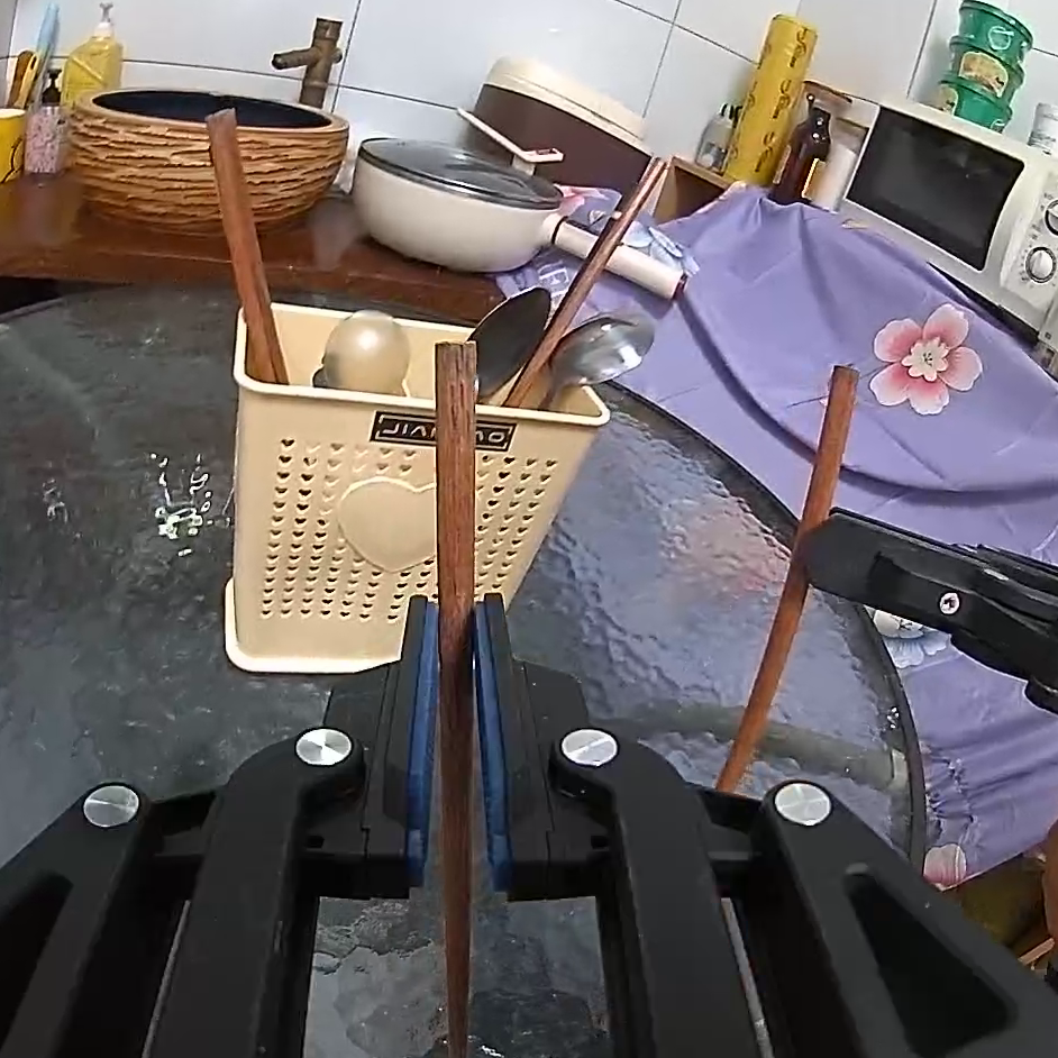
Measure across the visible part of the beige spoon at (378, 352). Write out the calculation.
Real span: about 3.7 cm
Opposite edges: (324, 347), (409, 356)
Apparent span = sqrt((409 - 324)^2 + (356 - 347)^2) = 85 px
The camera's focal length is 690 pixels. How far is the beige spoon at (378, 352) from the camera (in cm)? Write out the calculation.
Depth = focal length * real span / apparent span = 690 * 3.7 / 85 = 30.0 cm
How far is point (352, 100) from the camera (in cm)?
109.6
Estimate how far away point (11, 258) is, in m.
0.65
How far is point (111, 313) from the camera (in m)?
0.57
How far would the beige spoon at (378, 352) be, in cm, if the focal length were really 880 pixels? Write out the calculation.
Depth = focal length * real span / apparent span = 880 * 3.7 / 85 = 38.3 cm
